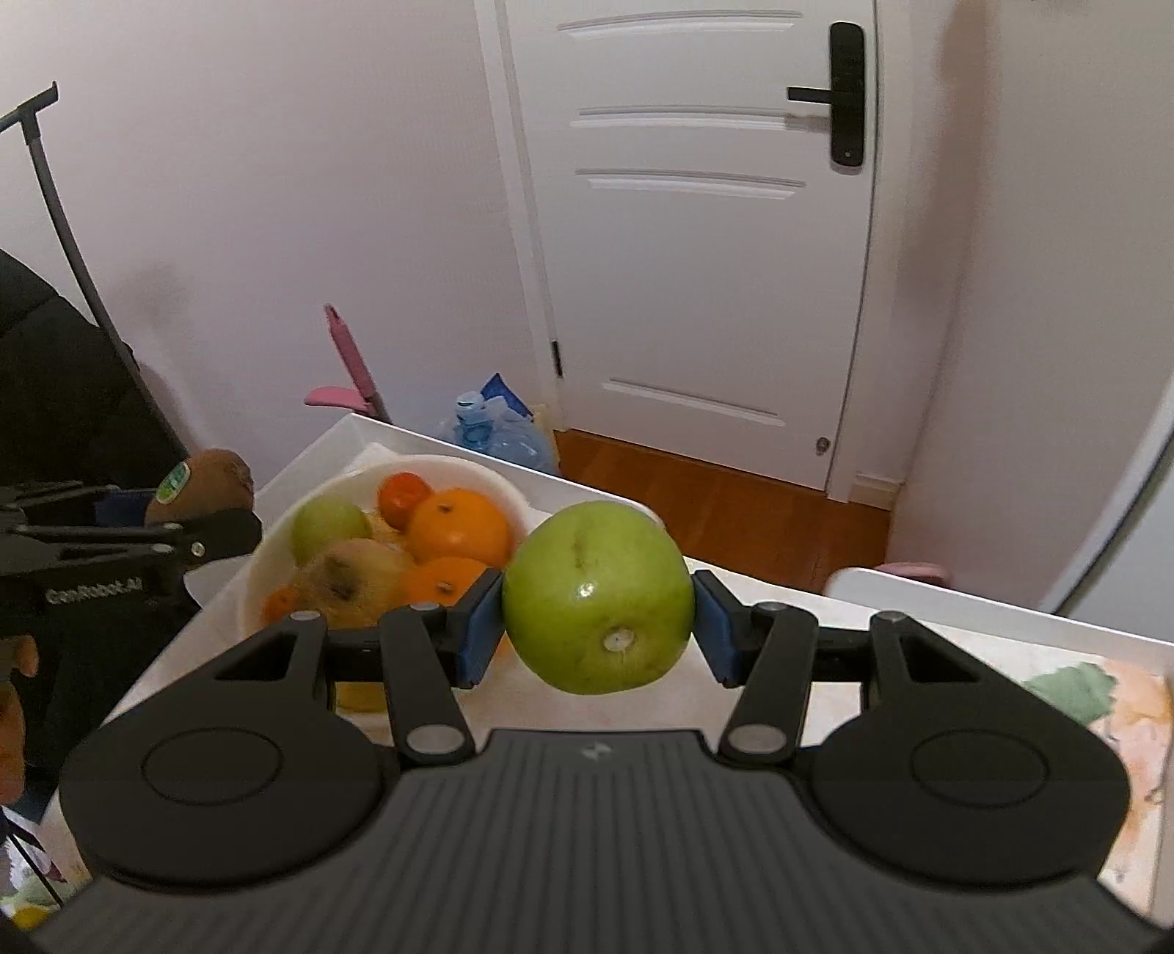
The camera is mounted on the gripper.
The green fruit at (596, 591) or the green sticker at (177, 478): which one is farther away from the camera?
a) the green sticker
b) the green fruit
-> a
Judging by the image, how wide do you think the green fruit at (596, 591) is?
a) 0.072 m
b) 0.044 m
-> b
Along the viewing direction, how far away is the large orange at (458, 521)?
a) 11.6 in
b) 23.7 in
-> a
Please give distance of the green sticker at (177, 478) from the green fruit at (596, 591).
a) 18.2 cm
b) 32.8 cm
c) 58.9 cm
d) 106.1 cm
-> a
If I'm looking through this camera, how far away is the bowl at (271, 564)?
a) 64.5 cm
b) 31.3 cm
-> b
